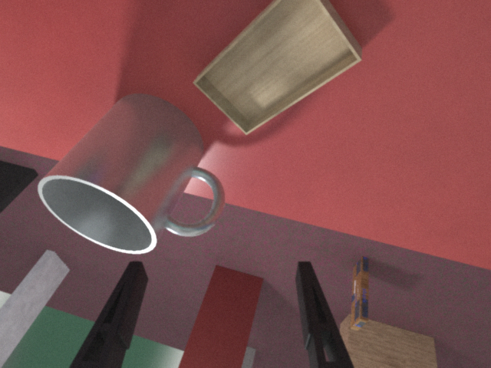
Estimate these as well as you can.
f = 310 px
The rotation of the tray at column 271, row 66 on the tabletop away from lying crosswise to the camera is 45°.
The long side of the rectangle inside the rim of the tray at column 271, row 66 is 3.6 inches.
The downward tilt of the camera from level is 40°.
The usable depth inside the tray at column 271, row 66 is 0.5 inches.
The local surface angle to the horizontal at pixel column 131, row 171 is 90°.
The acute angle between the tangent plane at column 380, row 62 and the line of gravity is 90°.
